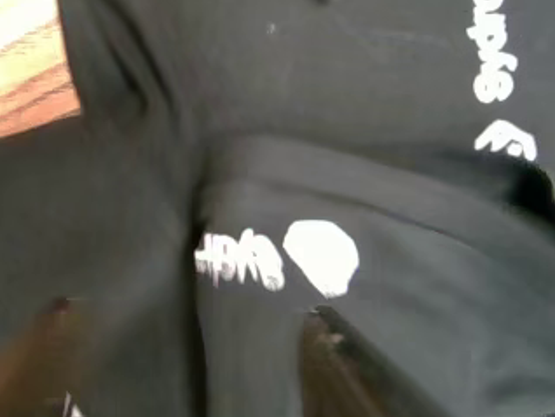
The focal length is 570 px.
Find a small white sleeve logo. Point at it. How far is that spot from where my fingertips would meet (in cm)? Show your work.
Where the fingertips would meet: pixel (188, 328), depth ≈ 9.5 cm
Small white sleeve logo: pixel (322, 250), depth ≈ 18.0 cm
Forward = object depth − fingertip depth = 18.0 − 9.5 = 8.5 cm
Right of the fingertips ≈ 4.1 cm
Down from the fingertips ≈ 0.5 cm
Total distance = √(forward² + right² + down²) = √(8.5² + 4.1² + 0.5²) = 9.5 cm
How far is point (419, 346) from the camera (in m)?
0.184
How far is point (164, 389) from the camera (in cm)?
18.2
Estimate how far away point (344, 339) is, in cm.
7.8
